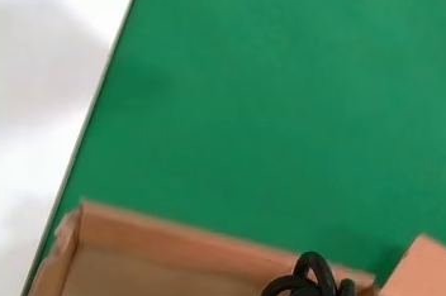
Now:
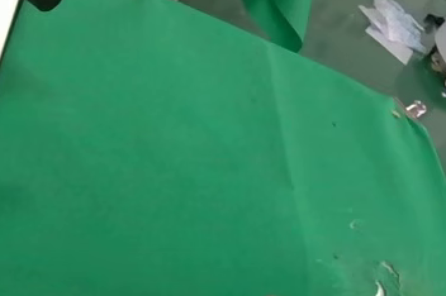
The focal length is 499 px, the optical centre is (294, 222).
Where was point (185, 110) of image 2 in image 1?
[351, 2]
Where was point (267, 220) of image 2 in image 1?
[429, 143]
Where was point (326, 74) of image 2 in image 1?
out of view
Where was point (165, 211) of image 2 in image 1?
[315, 118]
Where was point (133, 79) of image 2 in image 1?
out of view
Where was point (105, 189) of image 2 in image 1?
[254, 85]
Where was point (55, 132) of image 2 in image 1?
[207, 15]
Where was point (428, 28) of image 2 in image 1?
out of view
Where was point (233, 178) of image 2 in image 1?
[396, 89]
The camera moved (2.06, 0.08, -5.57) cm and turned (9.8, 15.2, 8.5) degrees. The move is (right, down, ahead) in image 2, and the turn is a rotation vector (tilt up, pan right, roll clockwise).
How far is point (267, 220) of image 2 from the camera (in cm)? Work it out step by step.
Match in image 1: (429, 143)
Lens distortion: small
Corrected for the turn = (429, 143) rotated by (-9.8, -15.2, -8.5) degrees = (286, 222)
Shift in x = 286 - 267 = 19 px
Pixels from centre = 286 - 294 = -8 px
Depth = (focal length · move right - pixels from centre · move ahead) / shift = (499 · 2.06 - (-8) · (-5.57)) / 19 = (1027.94 - 44.56) / 19 = 983.38 / 19 = 51.8 cm
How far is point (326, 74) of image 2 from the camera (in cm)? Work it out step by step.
Match in image 1: out of view, so can't triangulate
Depth ≈ 73.3 cm
